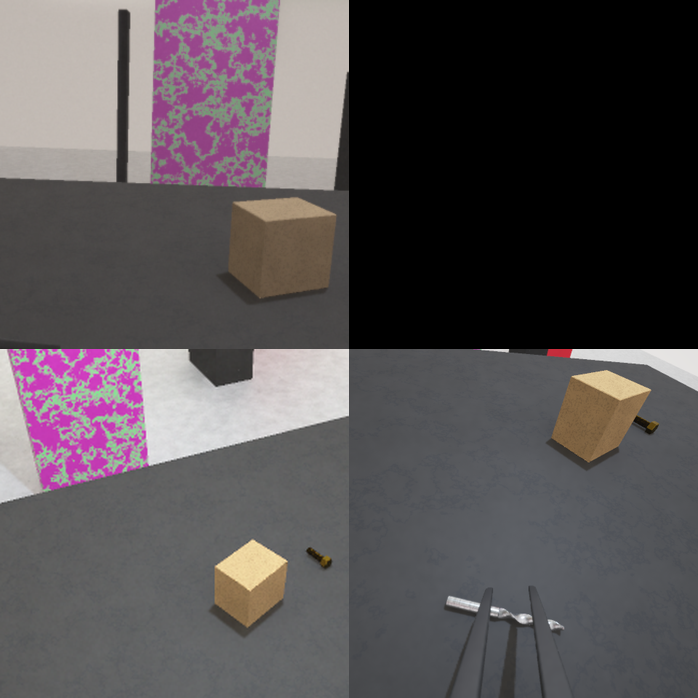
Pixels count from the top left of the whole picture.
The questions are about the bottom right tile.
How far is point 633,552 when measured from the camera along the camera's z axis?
0.232 meters

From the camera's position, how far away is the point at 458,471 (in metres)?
0.256

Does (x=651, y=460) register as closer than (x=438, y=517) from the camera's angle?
No

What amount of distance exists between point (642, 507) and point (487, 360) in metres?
0.498

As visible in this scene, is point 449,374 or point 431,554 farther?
point 449,374

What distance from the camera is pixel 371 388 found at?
33.9 centimetres

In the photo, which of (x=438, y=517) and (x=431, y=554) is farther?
(x=438, y=517)

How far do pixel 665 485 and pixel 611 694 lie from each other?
276 mm

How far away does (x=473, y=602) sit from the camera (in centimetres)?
15.8

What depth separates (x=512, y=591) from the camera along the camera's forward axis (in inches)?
6.99

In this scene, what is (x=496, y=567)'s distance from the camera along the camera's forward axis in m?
0.188

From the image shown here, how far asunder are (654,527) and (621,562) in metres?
0.077

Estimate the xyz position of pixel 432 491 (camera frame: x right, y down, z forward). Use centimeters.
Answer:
(-9.4, -3.2, 22.7)

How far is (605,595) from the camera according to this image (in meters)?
0.194

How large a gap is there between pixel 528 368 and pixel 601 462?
1.209 ft

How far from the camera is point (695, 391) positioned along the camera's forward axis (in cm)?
69.5

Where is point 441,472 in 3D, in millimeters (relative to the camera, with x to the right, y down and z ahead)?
(-92, -56, 248)
